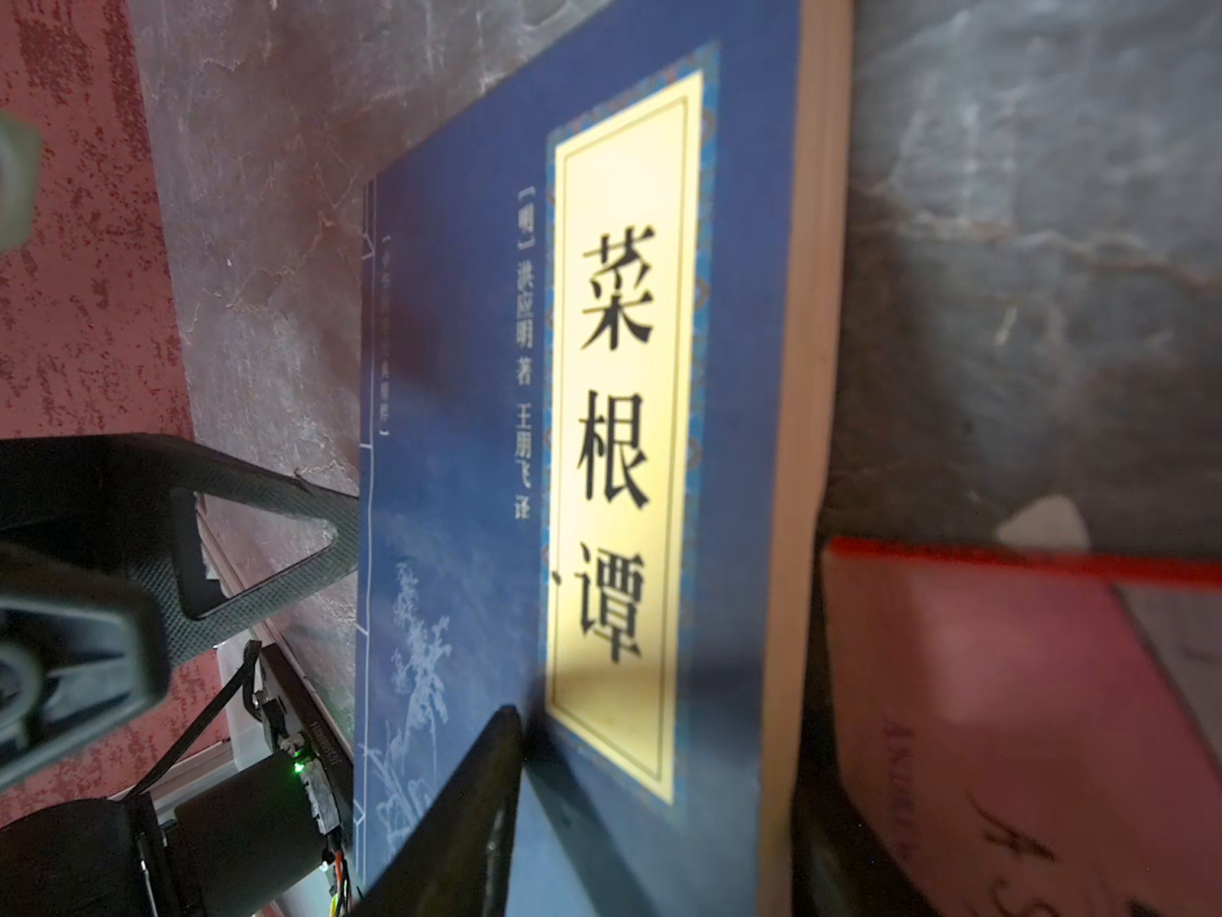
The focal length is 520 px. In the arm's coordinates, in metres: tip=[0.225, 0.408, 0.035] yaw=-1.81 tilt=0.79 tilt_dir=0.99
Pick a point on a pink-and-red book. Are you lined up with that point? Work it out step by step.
Pink-and-red book: pixel (1019, 715)
Where the gripper would land, going straight down: (627, 740)
Error right in the picture ≈ 0.053 m
Error up in the picture ≈ 0.024 m
Picture right, in the arm's axes = (cos(yaw), sin(yaw)) = (cos(-1.81), sin(-1.81)) = (-0.237, -0.972)
Picture up, in the arm's axes = (-sin(yaw), cos(yaw)) = (0.972, -0.237)
Move = error right × picture right + error up × picture up = 0.053 × (-0.237, -0.972) + 0.024 × (0.972, -0.237) = (0.011, -0.057) m
Goal = tip + move = (0.225, 0.408) + (0.011, -0.057) = (0.236, 0.351) m
Distance to move = √(0.011² + (-0.057)²) = 0.058 m
Lined up (within 0.02 m)? 0.058 ≥ 0.02, so no
